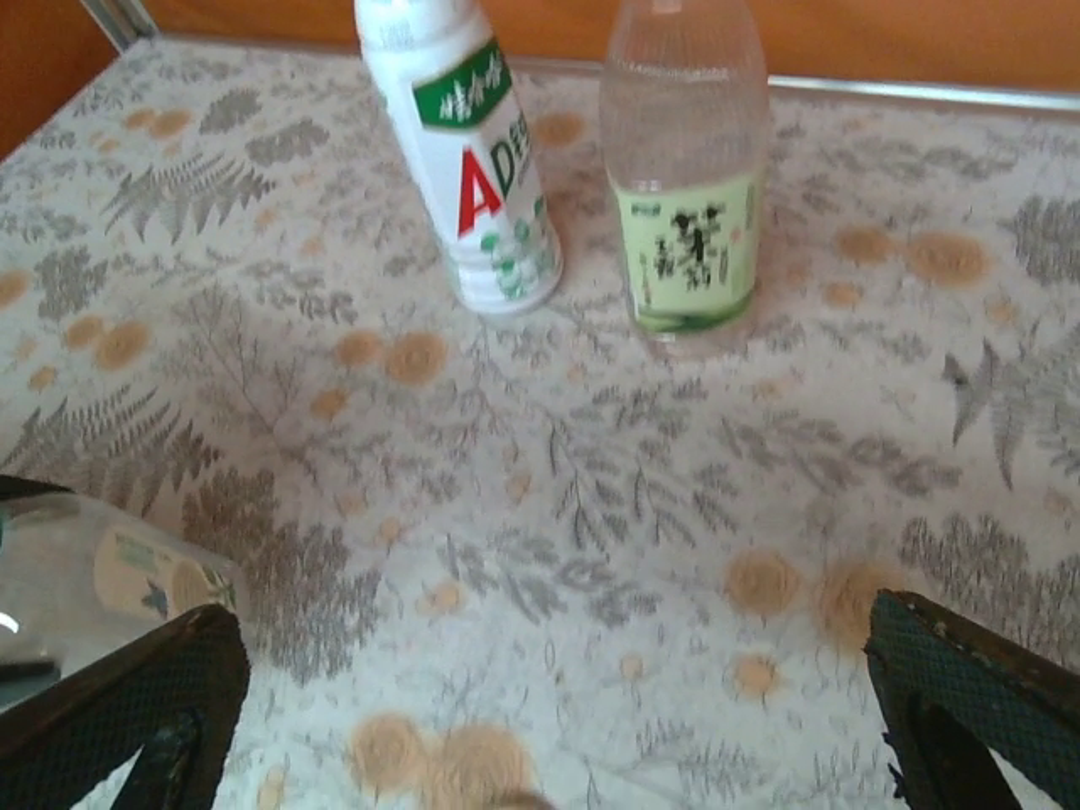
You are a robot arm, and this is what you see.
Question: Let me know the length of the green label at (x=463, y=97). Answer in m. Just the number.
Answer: 0.043

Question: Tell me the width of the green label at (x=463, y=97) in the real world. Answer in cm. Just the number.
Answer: 2.3

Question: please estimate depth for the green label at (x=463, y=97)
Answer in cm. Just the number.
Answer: 26.5

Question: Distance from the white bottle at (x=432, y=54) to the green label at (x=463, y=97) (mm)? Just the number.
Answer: 20

